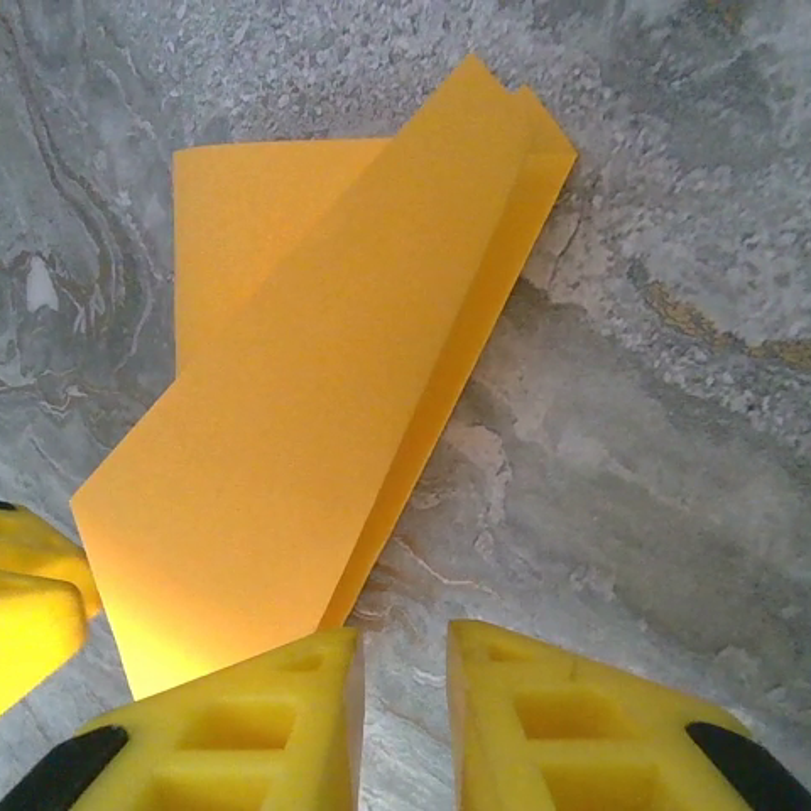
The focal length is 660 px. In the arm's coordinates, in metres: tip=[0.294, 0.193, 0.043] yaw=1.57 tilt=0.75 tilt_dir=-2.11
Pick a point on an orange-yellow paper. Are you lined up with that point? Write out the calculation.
Orange-yellow paper: pixel (347, 269)
Spot straight below the gripper: (508, 595)
Offset right in the picture ≈ -0.013 m
Offset up in the picture ≈ 0.055 m
Picture right, in the arm's axes = (cos(yaw), sin(yaw)) = (cos(1.57), sin(1.57)) = (0.001, 1.000)
Picture up, in the arm's axes = (-sin(yaw), cos(yaw)) = (-1.000, 0.001)
Move = offset right × picture right + offset up × picture up = -0.013 × (0.001, 1.000) + 0.055 × (-1.000, 0.001) = (-0.055, -0.013) m
Goal = tip + move = (0.294, 0.193) + (-0.055, -0.013) = (0.239, 0.180) m
Distance to move = √((-0.055)² + (-0.013)²) = 0.057 m
Lined up (within 0.02 m)? 0.057 ≥ 0.02, so no
